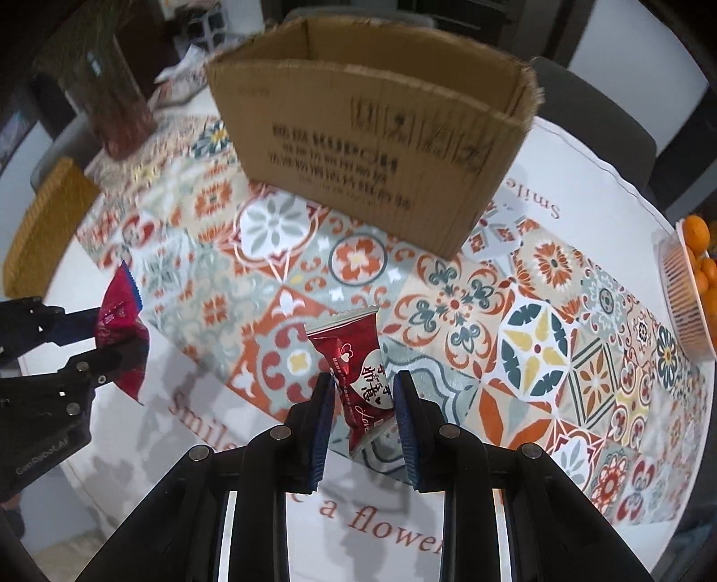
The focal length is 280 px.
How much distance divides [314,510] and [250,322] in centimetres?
16.7

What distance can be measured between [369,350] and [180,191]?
12.91 inches

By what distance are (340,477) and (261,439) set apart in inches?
5.74

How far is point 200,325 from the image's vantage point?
22.1 cm

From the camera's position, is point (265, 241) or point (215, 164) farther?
point (215, 164)

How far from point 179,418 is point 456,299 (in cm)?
27.1

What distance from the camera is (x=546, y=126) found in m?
0.33

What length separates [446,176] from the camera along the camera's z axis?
14.9 cm

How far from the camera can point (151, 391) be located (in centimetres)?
20.0

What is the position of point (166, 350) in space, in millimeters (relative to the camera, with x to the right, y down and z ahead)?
(-186, 40, 213)

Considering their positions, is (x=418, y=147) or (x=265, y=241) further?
(x=265, y=241)

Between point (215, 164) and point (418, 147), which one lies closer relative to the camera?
point (418, 147)

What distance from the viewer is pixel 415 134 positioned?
13.1 centimetres

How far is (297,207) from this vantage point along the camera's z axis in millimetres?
259

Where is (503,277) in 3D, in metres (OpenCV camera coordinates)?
(0.133, -0.029, 0.237)

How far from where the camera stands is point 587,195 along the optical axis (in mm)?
283

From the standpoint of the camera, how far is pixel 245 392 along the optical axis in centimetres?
20.5

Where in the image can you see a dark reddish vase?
[112, 103]
